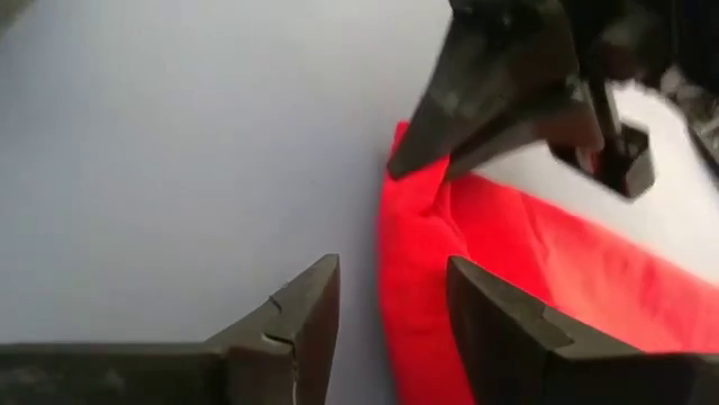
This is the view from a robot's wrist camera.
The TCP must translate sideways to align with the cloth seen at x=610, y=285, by 12.3cm right.
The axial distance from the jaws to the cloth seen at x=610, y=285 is 7.0cm.
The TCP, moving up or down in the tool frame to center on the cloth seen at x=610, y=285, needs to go 5.3cm down.
